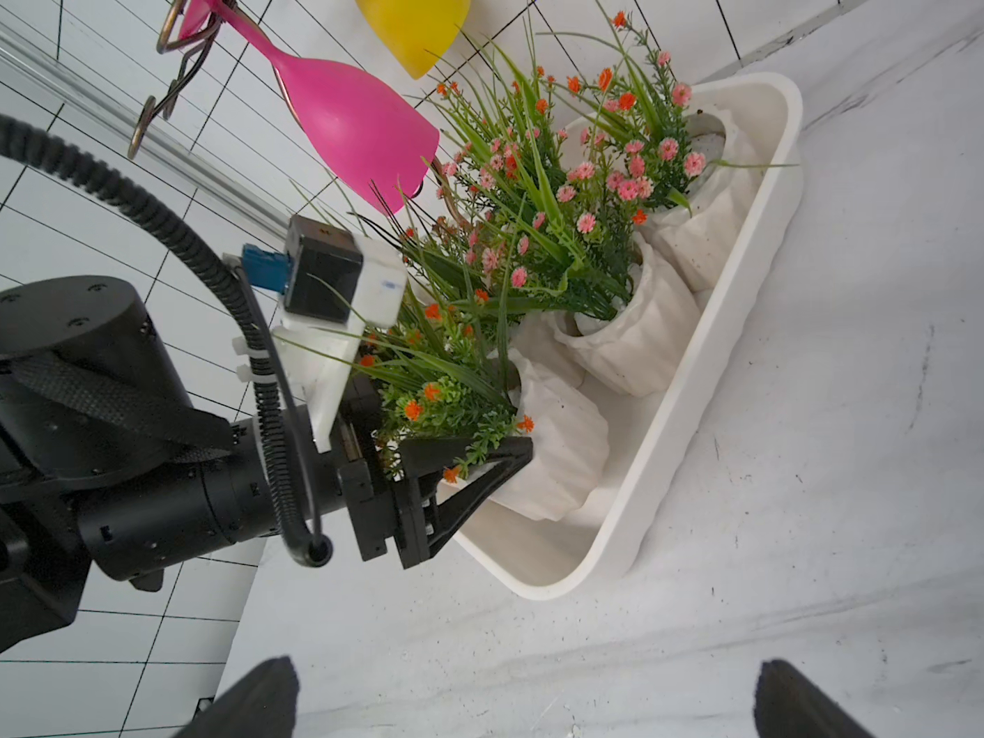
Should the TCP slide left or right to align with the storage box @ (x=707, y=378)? right
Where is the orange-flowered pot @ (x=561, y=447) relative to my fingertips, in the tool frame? right by 21 mm, down by 62 mm, forward by 197 mm
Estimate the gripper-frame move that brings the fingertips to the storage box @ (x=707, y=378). right by 112 mm, down by 22 mm, forward by 210 mm
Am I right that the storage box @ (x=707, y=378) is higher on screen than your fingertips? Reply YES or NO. YES
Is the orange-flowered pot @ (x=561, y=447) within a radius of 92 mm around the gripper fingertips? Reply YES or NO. NO
